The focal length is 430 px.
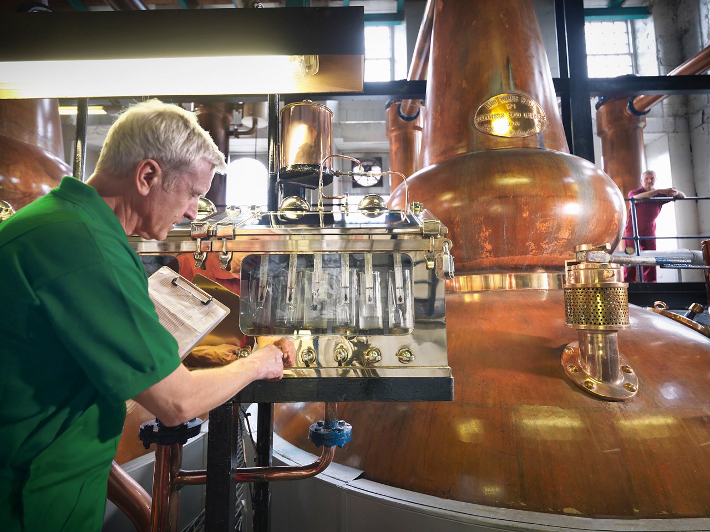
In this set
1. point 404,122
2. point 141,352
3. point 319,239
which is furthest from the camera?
point 404,122

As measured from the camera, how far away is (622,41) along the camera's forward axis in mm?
9172

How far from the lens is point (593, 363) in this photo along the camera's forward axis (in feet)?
4.53

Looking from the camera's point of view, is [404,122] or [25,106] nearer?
[25,106]

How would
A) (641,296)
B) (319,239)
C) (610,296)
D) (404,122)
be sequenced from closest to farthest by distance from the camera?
(319,239)
(610,296)
(641,296)
(404,122)

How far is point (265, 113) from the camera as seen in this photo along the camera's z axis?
6707 mm

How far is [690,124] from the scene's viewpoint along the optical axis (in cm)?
847

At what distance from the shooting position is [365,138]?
373 inches

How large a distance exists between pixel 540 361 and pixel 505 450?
0.37m

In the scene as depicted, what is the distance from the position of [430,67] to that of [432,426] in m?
2.00

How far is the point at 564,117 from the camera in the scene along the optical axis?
2926mm

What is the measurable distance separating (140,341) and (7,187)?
2392 mm

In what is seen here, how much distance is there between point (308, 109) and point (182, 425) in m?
1.20

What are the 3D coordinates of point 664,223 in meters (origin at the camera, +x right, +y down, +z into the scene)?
(6.04, -0.84, 8.46)

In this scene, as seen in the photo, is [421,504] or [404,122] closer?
[421,504]

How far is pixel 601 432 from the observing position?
1.28 m

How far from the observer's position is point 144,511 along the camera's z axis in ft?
4.10

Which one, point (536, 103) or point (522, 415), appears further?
point (536, 103)

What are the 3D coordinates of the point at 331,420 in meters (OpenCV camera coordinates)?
(-0.06, 0.40, 1.12)

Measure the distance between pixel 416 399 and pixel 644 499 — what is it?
2.50 ft

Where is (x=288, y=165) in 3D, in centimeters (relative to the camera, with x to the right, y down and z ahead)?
(-25, -38, 161)

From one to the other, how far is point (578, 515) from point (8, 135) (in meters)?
3.30

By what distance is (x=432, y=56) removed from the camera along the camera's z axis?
98.4 inches
